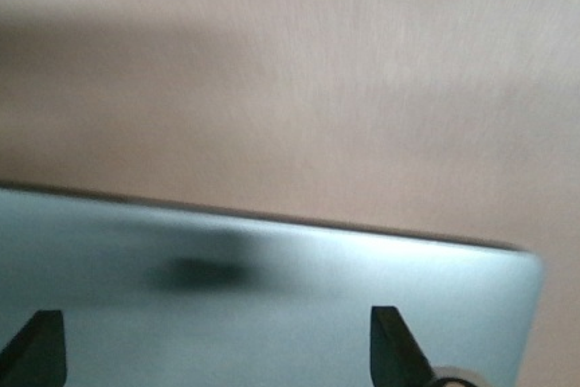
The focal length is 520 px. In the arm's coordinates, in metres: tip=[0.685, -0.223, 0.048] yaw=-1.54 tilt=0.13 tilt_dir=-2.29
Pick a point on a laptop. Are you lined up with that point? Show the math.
Laptop: at (216, 324)
Going straight down, the gripper lands at: (215, 252)
Error right in the picture ≈ -0.001 m
Error up in the picture ≈ -0.032 m
Picture right, in the arm's axes = (cos(yaw), sin(yaw)) = (cos(-1.54), sin(-1.54)) = (0.031, -1.000)
Picture up, in the arm's axes = (-sin(yaw), cos(yaw)) = (1.000, 0.031)
Move = error right × picture right + error up × picture up = -0.001 × (0.031, -1.000) + (-0.032) × (1.000, 0.031) = (-0.032, 0.000) m
New position = tip + move = (0.685, -0.223) + (-0.032, 0.000) = (0.653, -0.223) m
Distance to move = √((-0.032)² + 0.000²) = 0.032 m
Lined up (within 0.02 m)? 0.032 ≥ 0.02, so no
